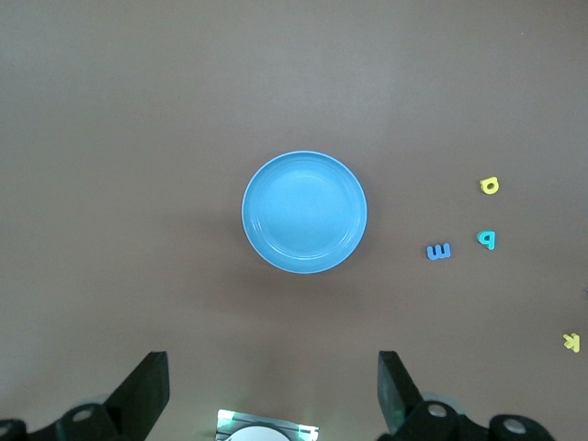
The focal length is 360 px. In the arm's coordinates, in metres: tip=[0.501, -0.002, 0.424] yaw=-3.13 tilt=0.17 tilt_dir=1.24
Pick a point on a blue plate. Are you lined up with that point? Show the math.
Blue plate: at (305, 207)
Going straight down, the gripper lands at: (305, 197)
Error right in the picture ≈ -0.001 m
Error up in the picture ≈ -0.017 m
Picture right, in the arm's axes = (cos(yaw), sin(yaw)) = (cos(-3.13), sin(-3.13)) = (-1.000, -0.012)
Picture up, in the arm's axes = (-sin(yaw), cos(yaw)) = (0.012, -1.000)
Move = error right × picture right + error up × picture up = -0.001 × (-1.000, -0.012) + (-0.017) × (0.012, -1.000) = (0.001, 0.017) m
New position = tip + move = (0.501, -0.002) + (0.001, 0.017) = (0.502, 0.015) m
Length of the move = √(0.001² + 0.017²) = 0.017 m
Lined up (within 0.02 m)? 0.017 < 0.02, so yes
